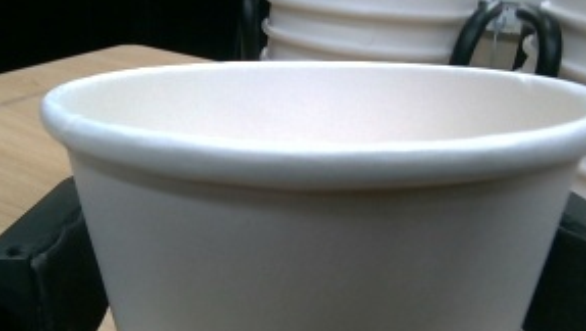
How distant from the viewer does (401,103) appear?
96mm

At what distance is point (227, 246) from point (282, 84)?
5.7cm

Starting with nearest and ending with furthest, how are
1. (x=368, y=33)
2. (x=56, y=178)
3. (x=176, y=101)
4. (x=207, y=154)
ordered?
(x=207, y=154), (x=176, y=101), (x=368, y=33), (x=56, y=178)

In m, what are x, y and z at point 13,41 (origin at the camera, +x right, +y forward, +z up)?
(-0.709, 1.074, 0.313)

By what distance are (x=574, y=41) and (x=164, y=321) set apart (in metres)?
0.154

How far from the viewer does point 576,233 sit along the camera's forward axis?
0.072 metres

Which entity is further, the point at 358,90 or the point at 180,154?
the point at 358,90

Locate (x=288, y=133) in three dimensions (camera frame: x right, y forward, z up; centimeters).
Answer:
(-0.1, 10.0, 0.7)

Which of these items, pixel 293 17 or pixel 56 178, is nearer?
pixel 293 17

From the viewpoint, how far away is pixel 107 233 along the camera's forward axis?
5.9cm

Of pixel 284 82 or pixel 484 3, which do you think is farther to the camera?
pixel 484 3

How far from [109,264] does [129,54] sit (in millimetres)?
544

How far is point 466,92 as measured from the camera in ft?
0.292

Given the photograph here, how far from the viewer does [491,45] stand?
4.672ft

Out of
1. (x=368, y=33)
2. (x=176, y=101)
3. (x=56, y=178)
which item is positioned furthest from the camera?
(x=56, y=178)

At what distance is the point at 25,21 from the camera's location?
109.4 cm

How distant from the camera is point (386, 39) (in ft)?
0.505

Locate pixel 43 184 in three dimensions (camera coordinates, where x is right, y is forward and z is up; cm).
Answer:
(-15.3, 26.2, -1.2)

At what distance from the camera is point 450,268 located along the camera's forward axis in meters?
0.053

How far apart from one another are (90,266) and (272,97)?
0.051 metres

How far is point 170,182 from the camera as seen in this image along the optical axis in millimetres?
48

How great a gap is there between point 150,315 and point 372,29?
0.123 metres

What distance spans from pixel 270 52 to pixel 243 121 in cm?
8.9
